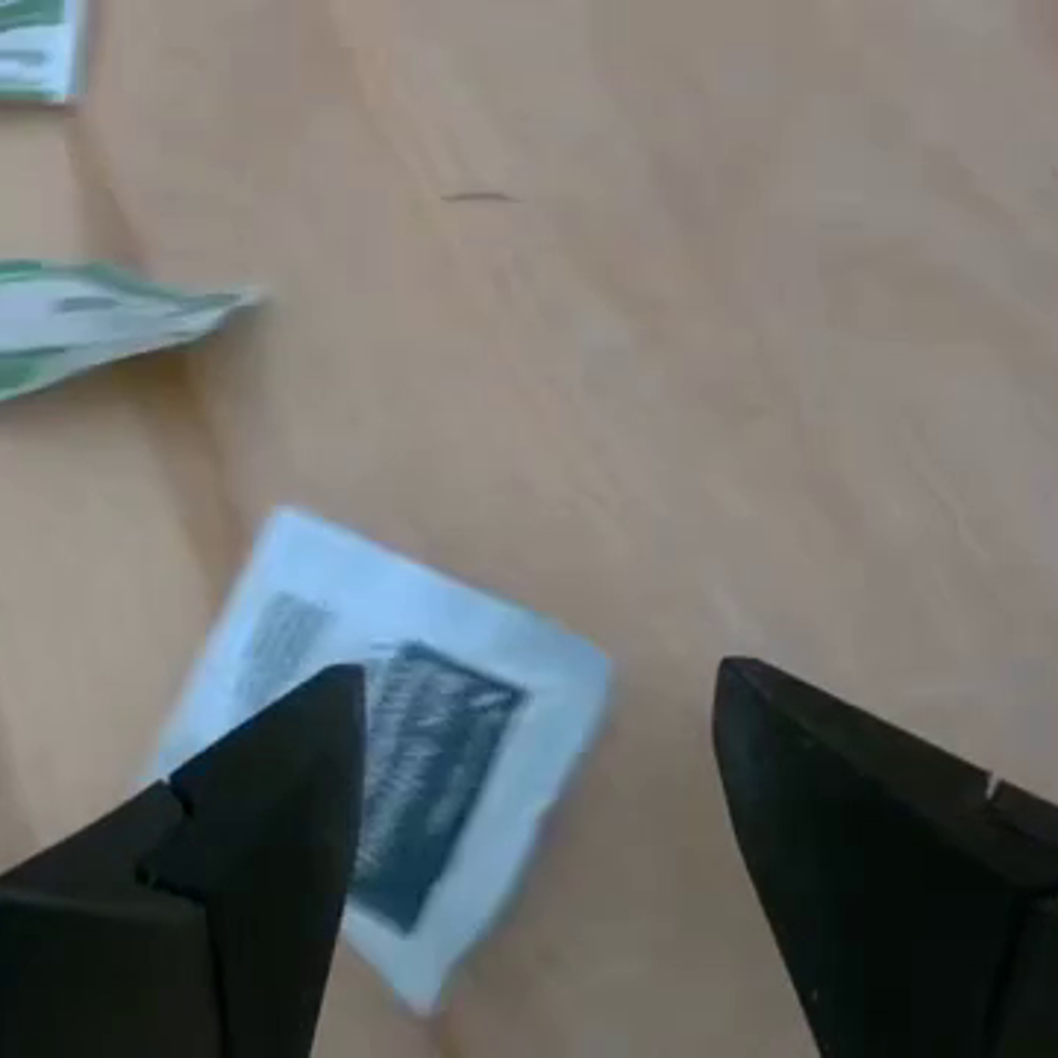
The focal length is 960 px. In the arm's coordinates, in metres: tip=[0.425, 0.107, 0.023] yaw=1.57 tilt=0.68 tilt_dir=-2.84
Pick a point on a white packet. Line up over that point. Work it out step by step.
White packet: at (489, 686)
Going straight down, the gripper lands at: (556, 713)
Error right in the image ≈ -0.009 m
Error up in the image ≈ 0.004 m
Image right, in the arm's axes = (cos(yaw), sin(yaw)) = (cos(1.57), sin(1.57)) = (0.001, 1.000)
Image up, in the arm's axes = (-sin(yaw), cos(yaw)) = (-1.000, 0.001)
Move = error right * image right + error up * image up = -0.009 * (0.001, 1.000) + 0.004 * (-1.000, 0.001) = (-0.004, -0.009) m
Target = tip + move = (0.425, 0.107) + (-0.004, -0.009) = (0.421, 0.098) m
Length of the move = sqrt((-0.004)^2 + (-0.009)^2) = 0.010 m
Lined up to begin with (within 0.02 m)? 0.010 < 0.02, so yes
